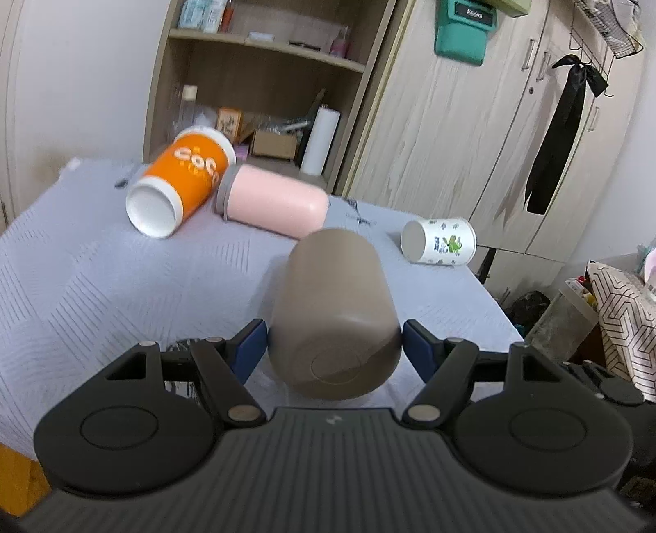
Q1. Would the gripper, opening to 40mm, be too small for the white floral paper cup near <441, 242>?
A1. yes

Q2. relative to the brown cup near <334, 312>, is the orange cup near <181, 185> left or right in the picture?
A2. left

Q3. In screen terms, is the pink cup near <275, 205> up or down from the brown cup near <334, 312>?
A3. up

